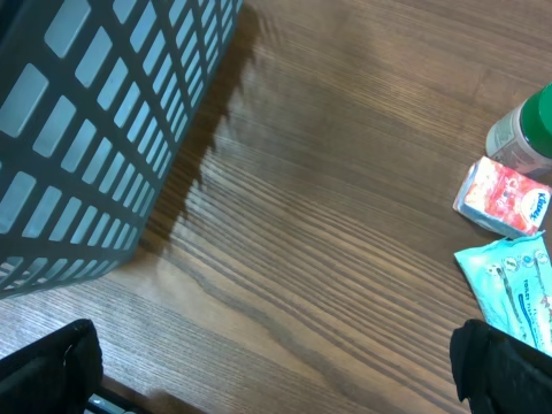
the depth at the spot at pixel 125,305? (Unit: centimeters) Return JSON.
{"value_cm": 35.1}

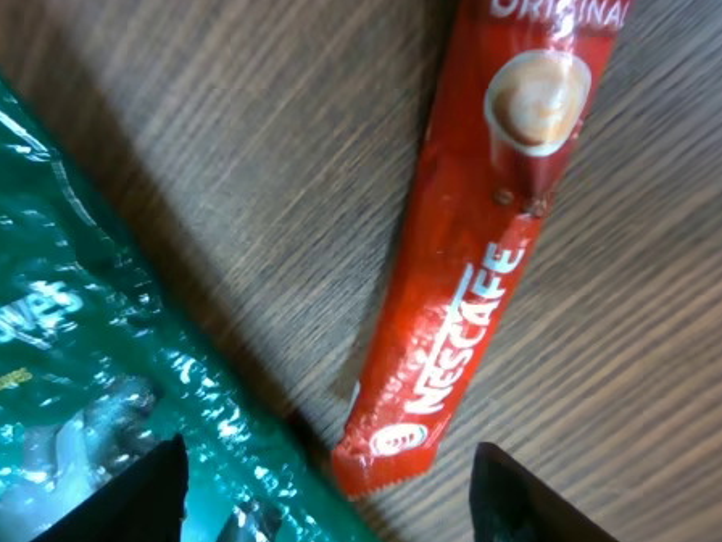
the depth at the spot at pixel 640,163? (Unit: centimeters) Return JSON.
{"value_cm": 11.1}

